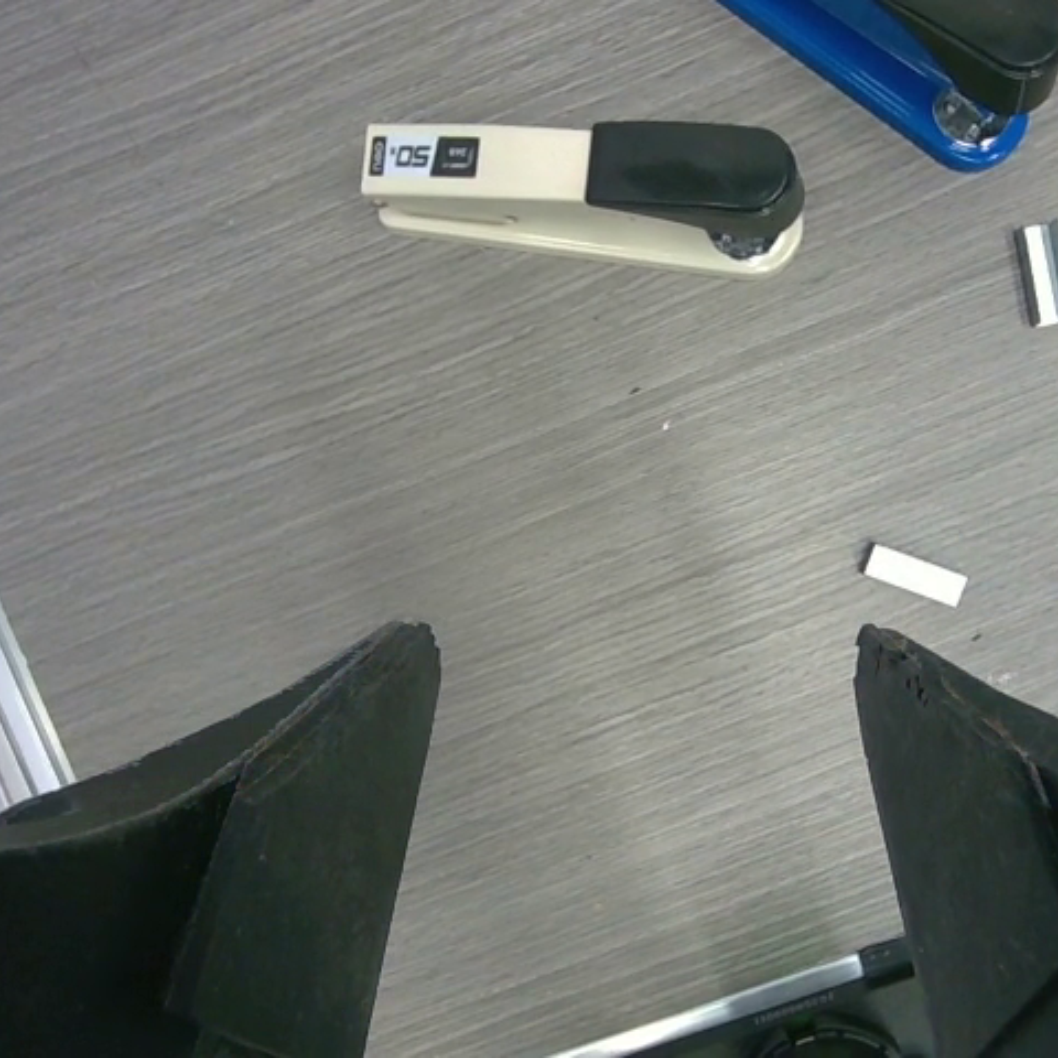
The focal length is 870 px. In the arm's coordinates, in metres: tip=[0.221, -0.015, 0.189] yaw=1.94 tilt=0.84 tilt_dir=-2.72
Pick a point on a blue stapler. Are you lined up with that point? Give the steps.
Blue stapler: at (951, 71)
Where the gripper would land, going straight down: (672, 562)
Error right in the image ≈ 0.088 m
Error up in the image ≈ 0.157 m
Image right, in the arm's axes = (cos(yaw), sin(yaw)) = (cos(1.94), sin(1.94)) = (-0.361, 0.933)
Image up, in the arm's axes = (-sin(yaw), cos(yaw)) = (-0.933, -0.361)
Move = error right × image right + error up × image up = 0.088 × (-0.361, 0.933) + 0.157 × (-0.933, -0.361) = (-0.178, 0.025) m
Goal = tip + move = (0.221, -0.015) + (-0.178, 0.025) = (0.043, 0.010) m
Distance to move = √((-0.178)² + 0.025²) = 0.180 m
Lined up (within 0.02 m)? 0.180 ≥ 0.02, so no
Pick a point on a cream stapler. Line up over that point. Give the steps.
Cream stapler: at (682, 197)
Where the gripper would land, going straight down: (672, 562)
Error right in the image ≈ 0.005 m
Error up in the image ≈ 0.115 m
Image right, in the arm's axes = (cos(yaw), sin(yaw)) = (cos(1.94), sin(1.94)) = (-0.361, 0.933)
Image up, in the arm's axes = (-sin(yaw), cos(yaw)) = (-0.933, -0.361)
Move = error right × image right + error up × image up = 0.005 × (-0.361, 0.933) + 0.115 × (-0.933, -0.361) = (-0.109, -0.037) m
Goal = tip + move = (0.221, -0.015) + (-0.109, -0.037) = (0.112, -0.052) m
Distance to move = √((-0.109)² + (-0.037)²) = 0.115 m
Lined up before moving (within 0.02 m)? 0.115 ≥ 0.02, so no
